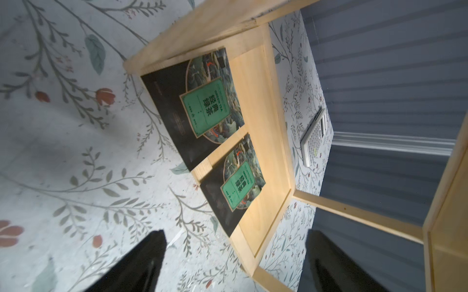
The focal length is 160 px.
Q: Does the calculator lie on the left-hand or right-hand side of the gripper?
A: right
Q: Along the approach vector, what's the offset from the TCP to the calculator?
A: about 314 mm
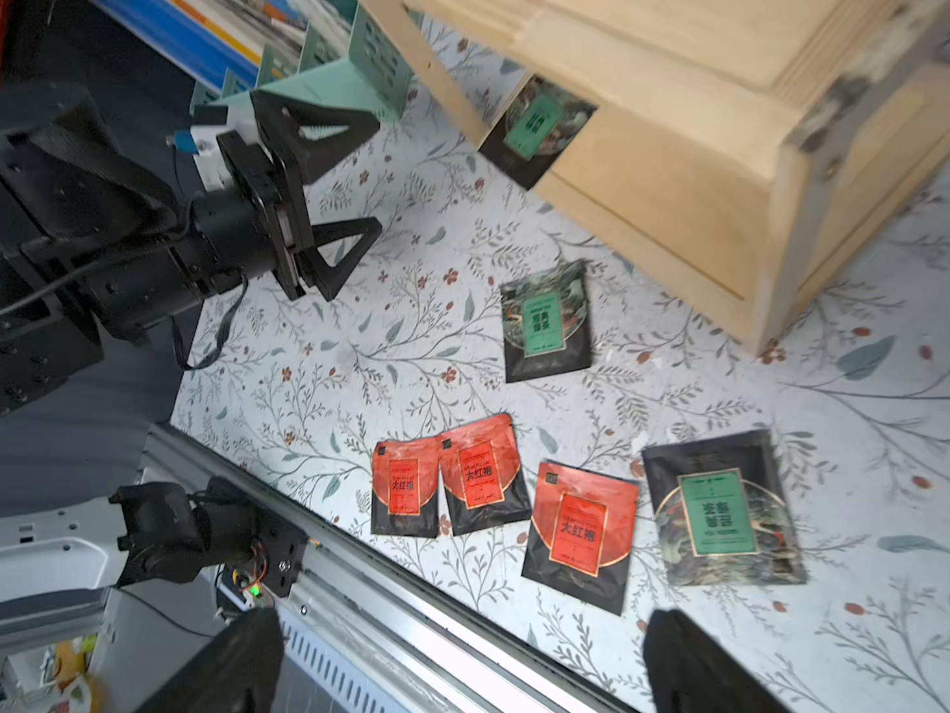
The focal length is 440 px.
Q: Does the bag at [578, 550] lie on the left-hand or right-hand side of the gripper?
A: right
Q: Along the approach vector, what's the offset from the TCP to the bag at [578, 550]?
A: about 186 mm
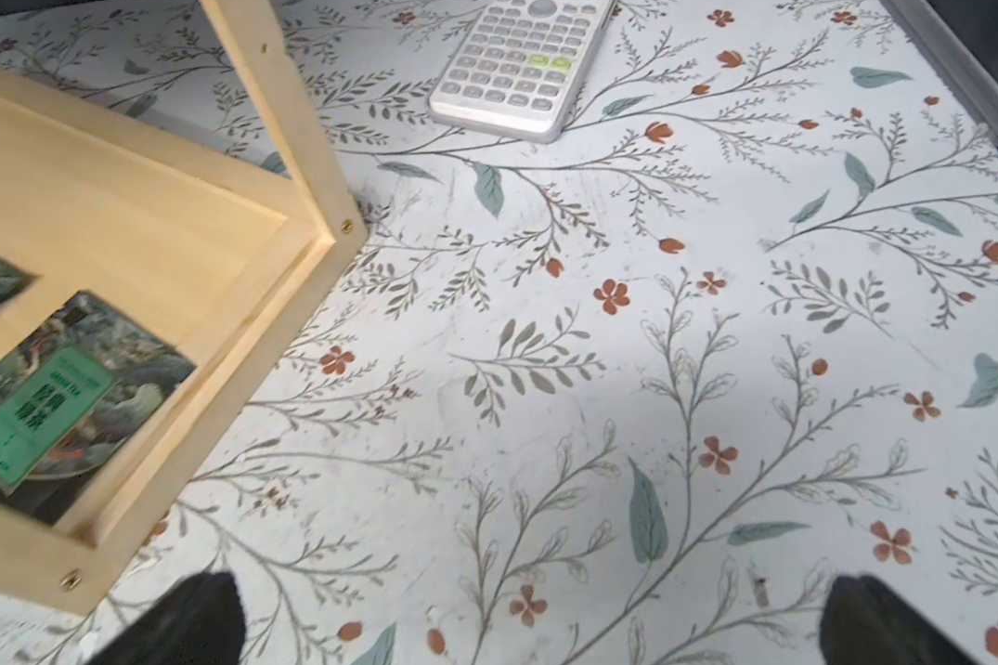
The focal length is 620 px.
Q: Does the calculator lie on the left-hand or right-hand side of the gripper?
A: left
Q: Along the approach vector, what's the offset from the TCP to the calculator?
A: about 312 mm
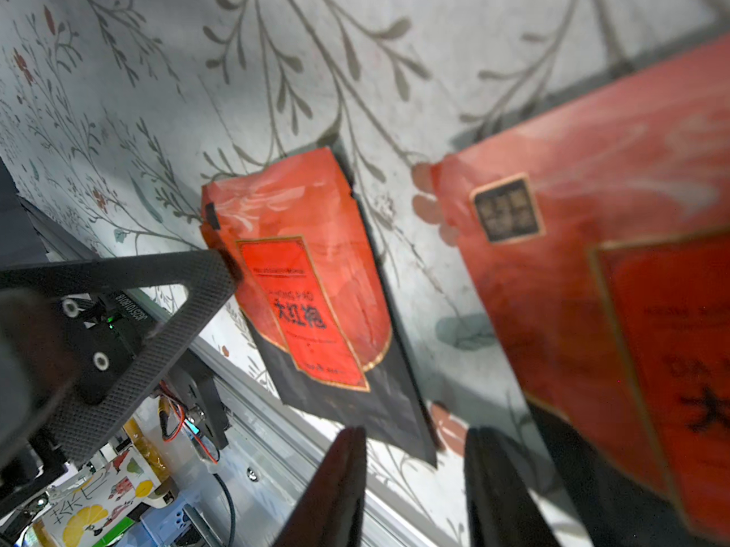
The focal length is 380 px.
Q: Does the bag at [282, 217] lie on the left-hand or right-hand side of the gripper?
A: left
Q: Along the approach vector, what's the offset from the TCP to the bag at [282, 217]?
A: about 32 mm
